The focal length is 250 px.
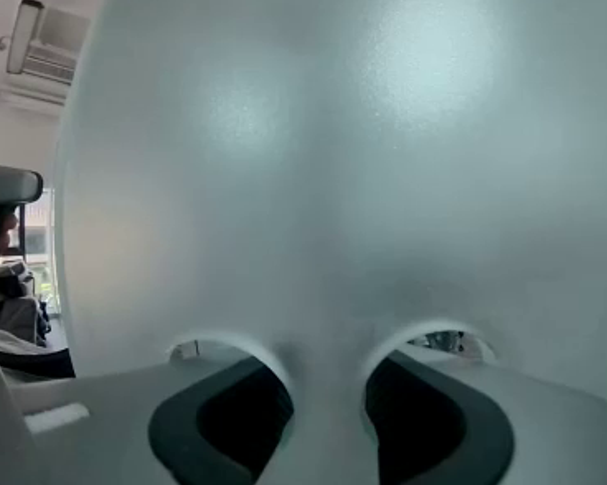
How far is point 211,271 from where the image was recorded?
0.10 metres

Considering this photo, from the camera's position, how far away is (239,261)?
103mm

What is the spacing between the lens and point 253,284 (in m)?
0.10

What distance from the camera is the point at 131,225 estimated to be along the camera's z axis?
0.11 m

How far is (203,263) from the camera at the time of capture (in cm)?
10.6
